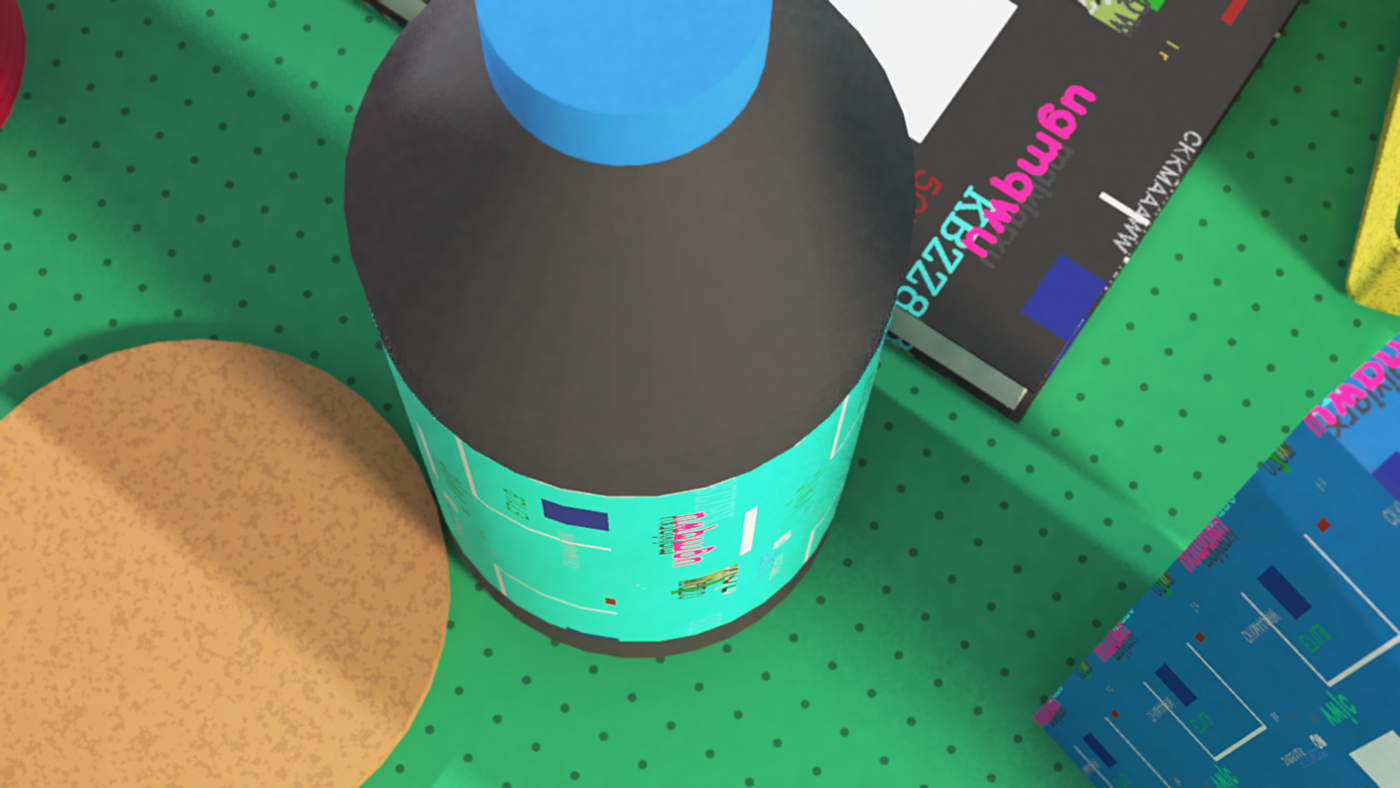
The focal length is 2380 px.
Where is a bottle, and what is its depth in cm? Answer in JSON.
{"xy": [633, 294], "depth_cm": 26.2}
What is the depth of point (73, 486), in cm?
40.1
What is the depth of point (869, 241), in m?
0.28
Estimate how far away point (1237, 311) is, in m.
0.42
